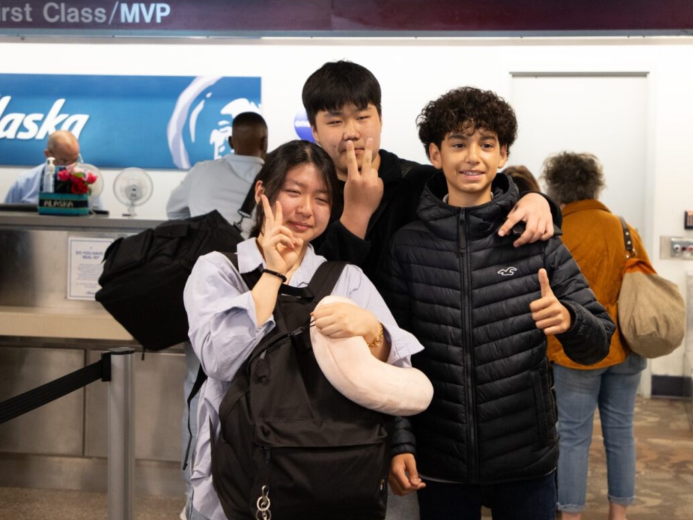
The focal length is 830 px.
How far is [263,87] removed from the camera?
715 centimetres

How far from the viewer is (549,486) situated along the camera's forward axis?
6.41 feet

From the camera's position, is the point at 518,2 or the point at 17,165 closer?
the point at 518,2

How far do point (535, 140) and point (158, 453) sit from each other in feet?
14.3

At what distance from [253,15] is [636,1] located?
54.1 inches

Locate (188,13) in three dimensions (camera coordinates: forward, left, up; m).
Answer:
(3.11, 0.59, 0.92)

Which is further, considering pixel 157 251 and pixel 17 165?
pixel 17 165

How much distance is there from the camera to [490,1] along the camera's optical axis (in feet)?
9.75

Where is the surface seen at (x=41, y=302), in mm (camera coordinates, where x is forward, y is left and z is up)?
(4442, 1621, -225)

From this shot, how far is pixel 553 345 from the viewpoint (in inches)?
141

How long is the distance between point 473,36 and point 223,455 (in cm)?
205

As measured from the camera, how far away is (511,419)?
1888mm

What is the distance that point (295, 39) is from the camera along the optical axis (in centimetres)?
572

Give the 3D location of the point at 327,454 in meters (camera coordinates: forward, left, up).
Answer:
(1.53, 0.03, -0.36)

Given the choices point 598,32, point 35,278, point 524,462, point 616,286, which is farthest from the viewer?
point 35,278

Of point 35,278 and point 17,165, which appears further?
point 17,165

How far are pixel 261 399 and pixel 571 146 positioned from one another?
19.8 feet

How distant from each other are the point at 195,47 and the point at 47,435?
403 centimetres

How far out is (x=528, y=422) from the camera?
190 cm

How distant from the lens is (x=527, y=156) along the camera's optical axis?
713 centimetres

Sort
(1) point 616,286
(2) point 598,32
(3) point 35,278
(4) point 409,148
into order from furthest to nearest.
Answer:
(4) point 409,148 → (3) point 35,278 → (1) point 616,286 → (2) point 598,32

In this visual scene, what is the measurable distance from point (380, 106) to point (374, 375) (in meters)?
0.87

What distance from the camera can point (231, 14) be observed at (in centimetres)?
308
